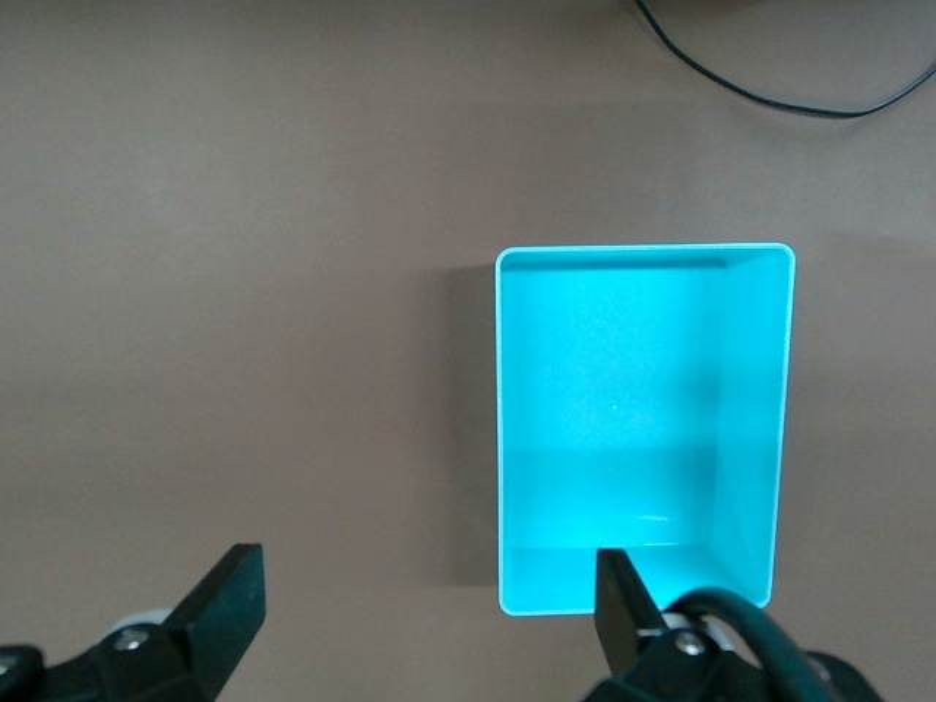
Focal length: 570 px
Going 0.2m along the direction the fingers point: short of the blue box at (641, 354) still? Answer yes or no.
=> yes
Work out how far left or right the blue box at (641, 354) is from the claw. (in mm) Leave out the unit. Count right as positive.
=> +183
